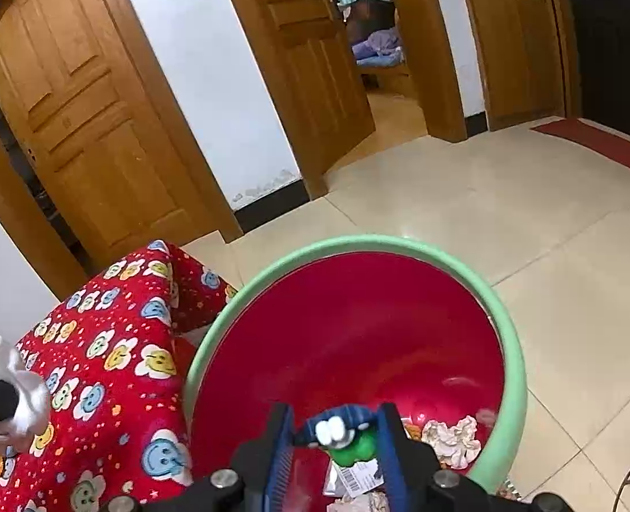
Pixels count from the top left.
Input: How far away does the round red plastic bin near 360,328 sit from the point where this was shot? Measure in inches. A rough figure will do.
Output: 13 inches
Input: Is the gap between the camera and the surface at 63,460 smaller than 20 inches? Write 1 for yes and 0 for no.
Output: 1
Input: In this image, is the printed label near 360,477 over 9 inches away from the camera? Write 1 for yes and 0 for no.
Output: 1
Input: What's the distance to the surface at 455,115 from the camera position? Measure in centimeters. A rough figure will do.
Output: 173 centimeters
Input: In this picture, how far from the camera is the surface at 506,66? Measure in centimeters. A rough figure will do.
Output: 162 centimeters
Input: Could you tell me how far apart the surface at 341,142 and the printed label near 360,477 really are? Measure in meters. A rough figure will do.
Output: 1.96 meters
